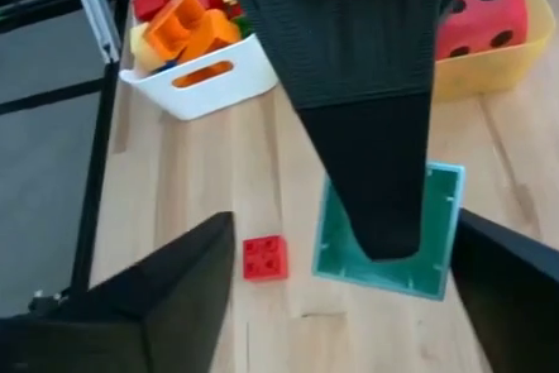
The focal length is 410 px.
width across the small red four-stud plastic block located at (264, 249):
3.4 cm
spatial distance the yellow tray located at (490, 71) to the small red four-stud plastic block located at (264, 249):
22.8 cm
distance from camera to the yellow tray located at (490, 71):
32.5 cm
